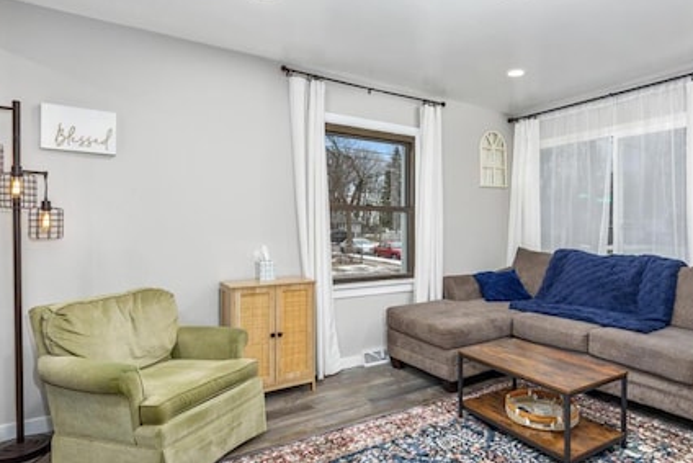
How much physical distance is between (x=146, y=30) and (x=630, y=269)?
3.89 metres

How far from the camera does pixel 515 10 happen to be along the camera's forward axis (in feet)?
8.55

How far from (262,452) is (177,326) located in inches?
38.0

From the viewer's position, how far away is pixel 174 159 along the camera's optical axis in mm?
3264

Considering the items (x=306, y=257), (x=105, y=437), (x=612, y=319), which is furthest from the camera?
(x=306, y=257)

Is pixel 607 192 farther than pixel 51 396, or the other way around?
pixel 607 192

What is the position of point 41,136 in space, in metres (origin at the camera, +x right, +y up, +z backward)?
(-1.74, 0.54, -2.91)

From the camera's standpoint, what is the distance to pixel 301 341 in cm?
338

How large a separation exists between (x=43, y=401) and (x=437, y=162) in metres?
3.39

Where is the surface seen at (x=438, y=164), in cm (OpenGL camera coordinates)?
(90, 63, -422)

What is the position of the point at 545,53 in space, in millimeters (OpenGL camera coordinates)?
(1476, 1310, -3211)

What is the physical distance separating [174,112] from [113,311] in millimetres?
1388

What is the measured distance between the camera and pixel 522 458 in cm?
220

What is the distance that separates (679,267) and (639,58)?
161 cm

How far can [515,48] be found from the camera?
3152 mm

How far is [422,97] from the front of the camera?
426 centimetres

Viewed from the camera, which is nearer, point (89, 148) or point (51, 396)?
point (51, 396)

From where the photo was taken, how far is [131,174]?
10.3 ft

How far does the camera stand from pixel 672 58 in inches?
124

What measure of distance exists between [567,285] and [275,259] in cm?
246

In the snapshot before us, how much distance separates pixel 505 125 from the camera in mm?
4843

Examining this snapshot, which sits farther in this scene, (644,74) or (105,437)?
(644,74)

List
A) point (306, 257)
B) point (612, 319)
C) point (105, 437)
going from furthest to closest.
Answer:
point (306, 257)
point (612, 319)
point (105, 437)
